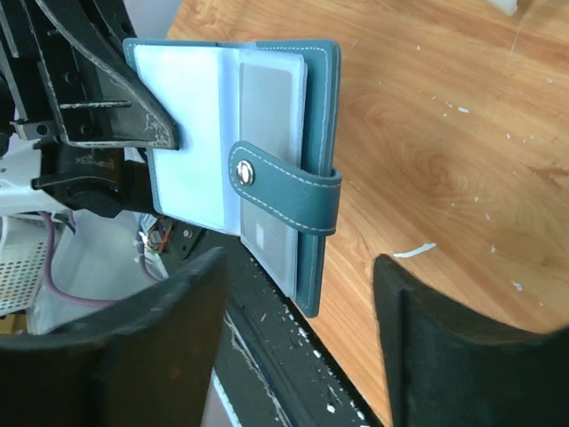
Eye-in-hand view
What's the additional depth of point column 395, row 63 compared with point column 526, row 263? Answer in centimeters. Reply in plain English.
=> Something like 9.0 centimeters.
What's the additional depth of point column 305, row 269 compared with point column 143, row 358? Answer in centimeters. Reply in plain English.
=> Something like 7.3 centimeters.
What's the additional depth of point column 170, row 252 compared with point column 208, row 367? Answer in centimeters. Reply in plain English.
=> Something like 38.4 centimeters.
